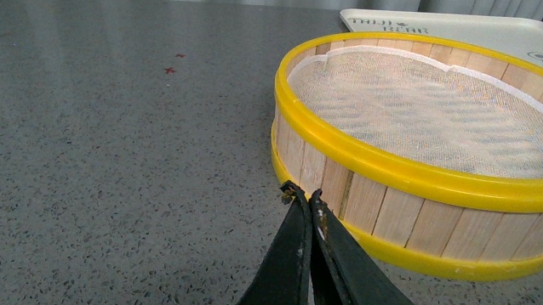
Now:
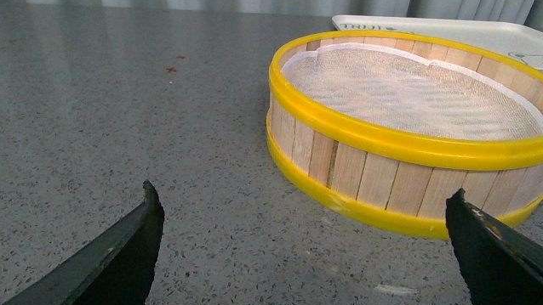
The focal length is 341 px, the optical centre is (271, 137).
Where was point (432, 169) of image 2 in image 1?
[463, 209]
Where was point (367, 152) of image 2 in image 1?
[387, 186]
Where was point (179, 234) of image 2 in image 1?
[173, 272]
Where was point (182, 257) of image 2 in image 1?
[176, 303]
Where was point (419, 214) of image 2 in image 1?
[443, 254]
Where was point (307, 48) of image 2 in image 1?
[316, 52]
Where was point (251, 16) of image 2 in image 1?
[255, 9]
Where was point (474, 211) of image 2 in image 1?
on the gripper
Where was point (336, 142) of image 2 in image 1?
[351, 172]
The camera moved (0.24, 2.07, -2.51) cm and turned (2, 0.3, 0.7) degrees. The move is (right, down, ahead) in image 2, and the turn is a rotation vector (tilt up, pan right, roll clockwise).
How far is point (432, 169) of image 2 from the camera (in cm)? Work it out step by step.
Match in image 1: (463, 209)
Lens distortion: small
Corrected for the turn = (463, 209) rotated by (-2, -0.3, -0.7) degrees = (463, 219)
Shift in y = 219 − 169 = 50 px
Pixels from centre = 219 − 137 = 82 px
Depth = (focal length × move down − pixels from centre × move ahead) ÷ shift = (341 × 2.07 − 82 × (-2.51)) ÷ 50 = (705.87 − (-205.82)) ÷ 50 = 911.69 ÷ 50 = 18.2 cm
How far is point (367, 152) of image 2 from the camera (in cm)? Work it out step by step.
Match in image 1: (387, 186)
Lens distortion: small
Corrected for the turn = (387, 186) rotated by (-2, -0.3, -0.7) degrees = (386, 197)
Shift in y = 197 − 152 = 45 px
Pixels from centre = 197 − 137 = 60 px
Depth = (focal length × move down − pixels from centre × move ahead) ÷ shift = (341 × 2.07 − 60 × (-2.51)) ÷ 45 = (705.87 − (-150.6)) ÷ 45 = 856.47 ÷ 45 = 19.0 cm
